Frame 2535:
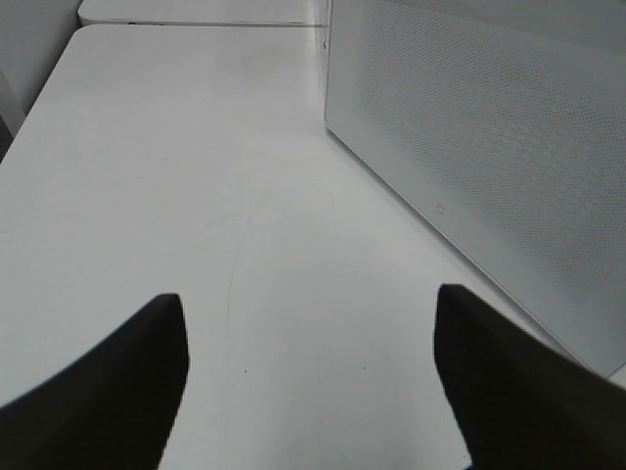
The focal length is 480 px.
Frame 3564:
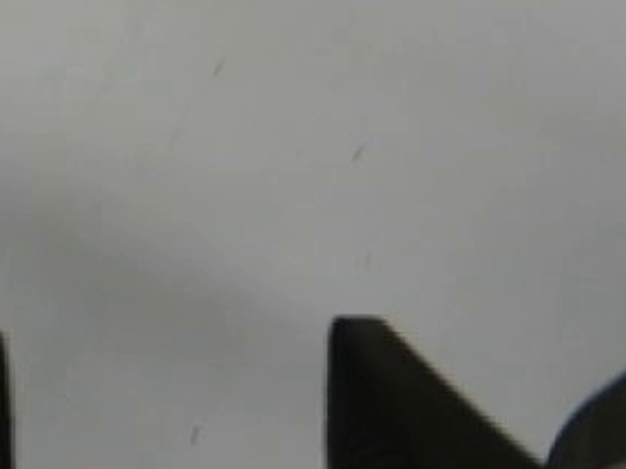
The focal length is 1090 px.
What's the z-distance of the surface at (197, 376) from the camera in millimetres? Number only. 328
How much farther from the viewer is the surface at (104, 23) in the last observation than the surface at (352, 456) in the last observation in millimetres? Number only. 240
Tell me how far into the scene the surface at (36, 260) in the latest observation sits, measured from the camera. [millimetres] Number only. 328
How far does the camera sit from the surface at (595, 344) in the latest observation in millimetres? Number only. 356
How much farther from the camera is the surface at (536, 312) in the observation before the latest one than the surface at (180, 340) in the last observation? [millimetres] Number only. 54
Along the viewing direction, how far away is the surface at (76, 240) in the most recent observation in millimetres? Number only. 332
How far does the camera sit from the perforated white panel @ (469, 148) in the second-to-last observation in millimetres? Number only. 367
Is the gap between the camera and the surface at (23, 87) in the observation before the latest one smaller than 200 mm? No
